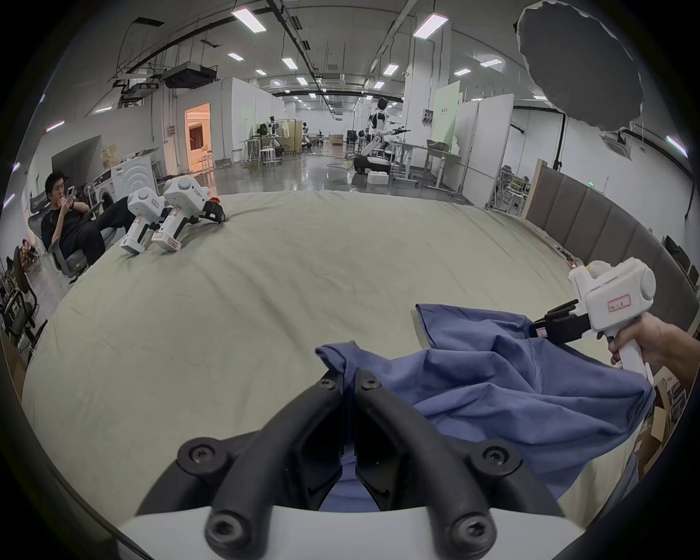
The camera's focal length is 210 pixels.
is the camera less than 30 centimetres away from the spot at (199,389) Yes
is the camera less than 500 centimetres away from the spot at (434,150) Yes
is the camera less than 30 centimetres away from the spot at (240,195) No
